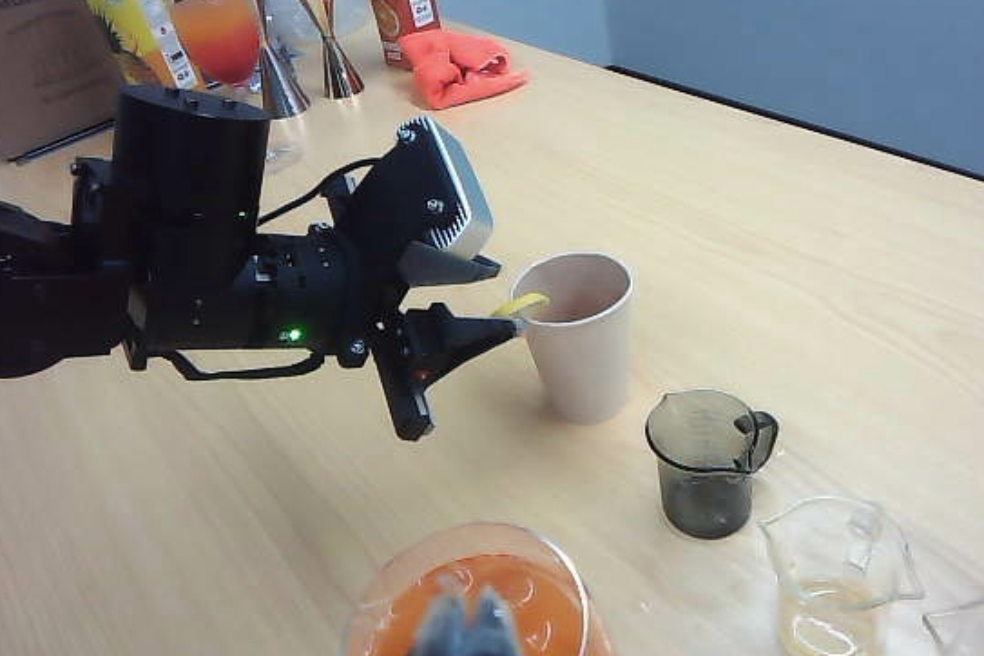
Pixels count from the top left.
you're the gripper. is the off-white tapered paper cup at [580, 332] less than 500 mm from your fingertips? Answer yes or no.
yes
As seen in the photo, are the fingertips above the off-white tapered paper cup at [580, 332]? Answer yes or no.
no
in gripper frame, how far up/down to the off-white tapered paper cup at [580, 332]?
192 mm down
